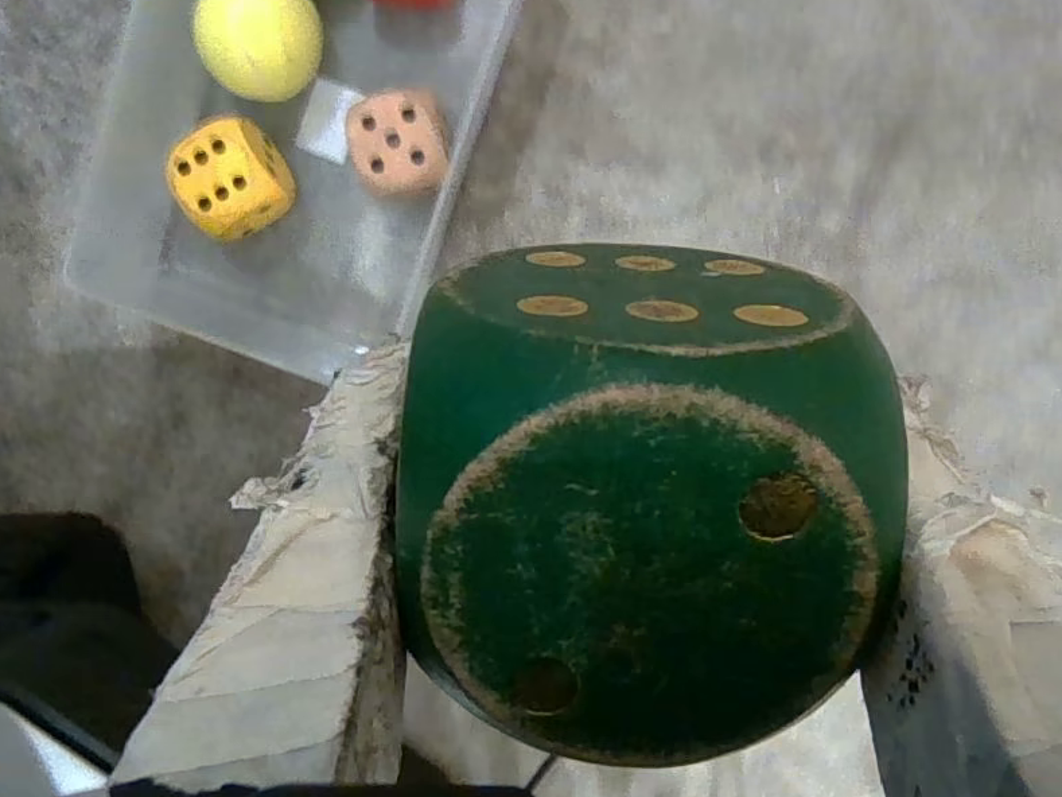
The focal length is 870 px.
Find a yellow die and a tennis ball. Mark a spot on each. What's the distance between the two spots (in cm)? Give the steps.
Yellow die: at (230, 181), depth ≈ 46.0 cm
Tennis ball: at (255, 15), depth ≈ 44.1 cm
Gap in the image plane ≈ 8.2 cm
Depth gap = 46.0 - 44.1 = 1.9 cm
Distance = √(gap in the image plane² + depth gap²) = √(8.2² + 1.9²) = 8.4 cm
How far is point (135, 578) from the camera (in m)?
0.56
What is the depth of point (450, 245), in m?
0.51
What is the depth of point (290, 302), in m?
0.52
